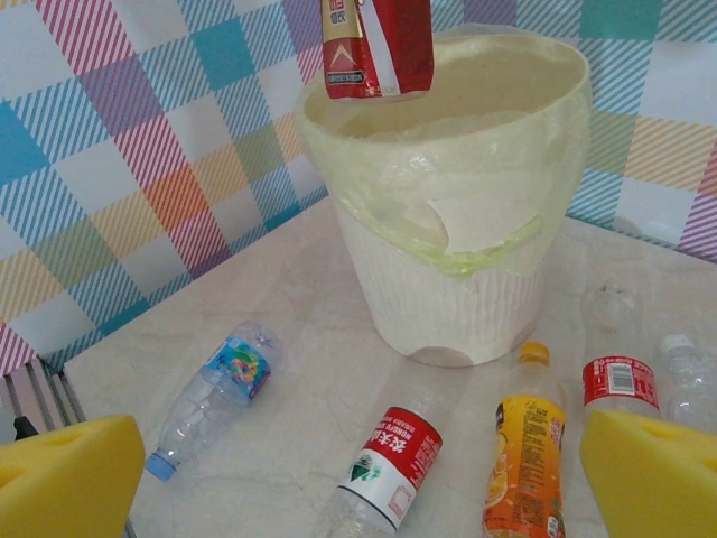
Q1. If the photo were rotated 180 degrees, which side of the blue-labelled bottle seen at [219, 388] would the red-and-white-labelled bottle seen at [392, 470] be on, left or right?
A1. Left

Q2. After mirroring the image left-to-right, would the red-and-white-labelled bottle seen at [392, 470] sit to the left or right of the orange bottle seen at [524, 456]?
A2. Right

Q3. To widen the gap between the blue-labelled bottle seen at [219, 388] and the orange bottle seen at [524, 456] by moving only the blue-labelled bottle seen at [219, 388], should it be shoved right or left in the image?
A3. Left

